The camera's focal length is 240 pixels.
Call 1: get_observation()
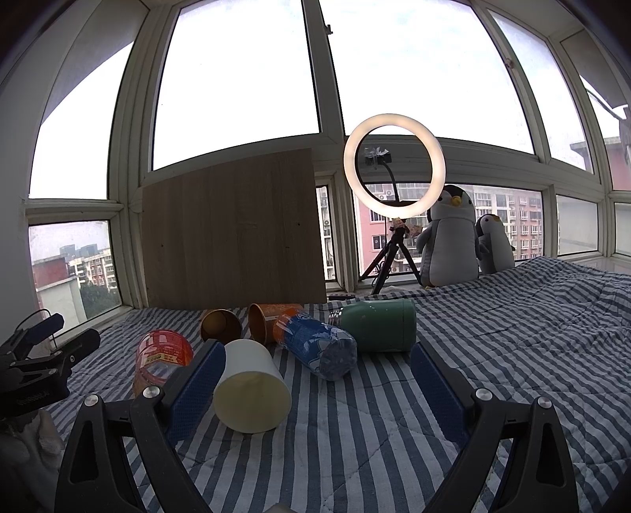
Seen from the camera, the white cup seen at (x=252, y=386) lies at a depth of 7.7 inches.
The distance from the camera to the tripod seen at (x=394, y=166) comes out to 23.4 inches.
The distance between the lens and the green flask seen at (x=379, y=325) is 12.4 inches.
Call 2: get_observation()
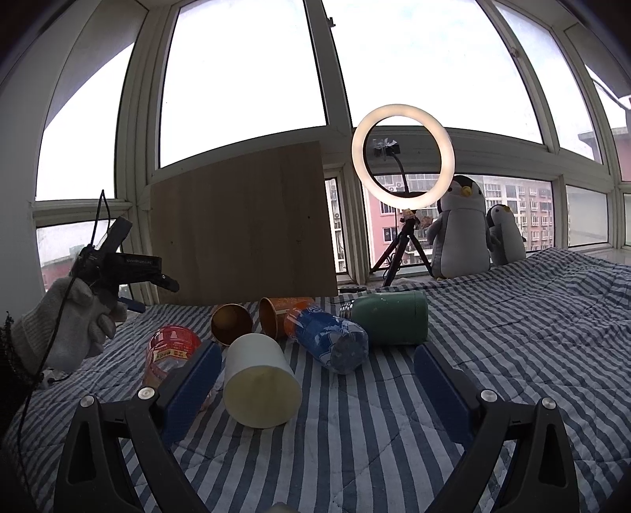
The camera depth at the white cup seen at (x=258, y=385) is 7.7 inches.
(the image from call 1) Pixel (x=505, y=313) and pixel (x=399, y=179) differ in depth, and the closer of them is pixel (x=505, y=313).
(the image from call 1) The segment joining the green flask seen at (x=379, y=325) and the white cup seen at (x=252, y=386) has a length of 7.4 inches.
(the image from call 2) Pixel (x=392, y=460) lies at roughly 5.7 inches from the camera.
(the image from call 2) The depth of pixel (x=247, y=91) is 23.7 inches.
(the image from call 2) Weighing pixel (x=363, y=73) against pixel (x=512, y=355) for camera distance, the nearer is pixel (x=512, y=355).
